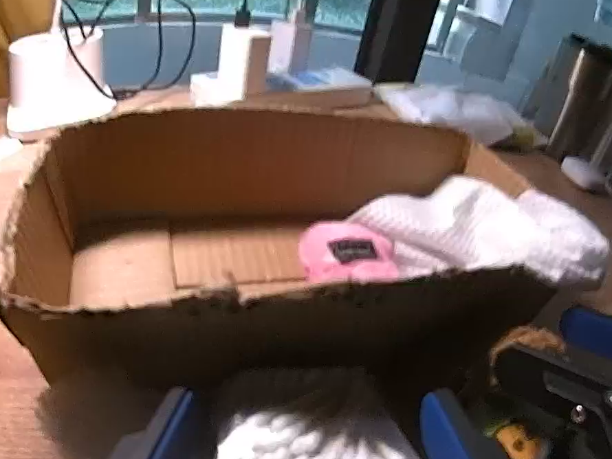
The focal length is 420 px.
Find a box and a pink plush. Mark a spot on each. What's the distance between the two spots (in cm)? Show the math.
Box: at (150, 236), depth ~ 22.3 cm
Pink plush: at (334, 252), depth ~ 19.8 cm
Difference in the image plane ~ 10.0 cm
Depth difference = 22.3 - 19.8 = 2.5 cm
Distance = sqrt(difference in the image plane**2 + depth difference**2) = sqrt(10.0**2 + 2.5**2) = 10.3 cm
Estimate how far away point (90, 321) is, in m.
0.109
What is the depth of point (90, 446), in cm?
11.4
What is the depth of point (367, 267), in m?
0.193
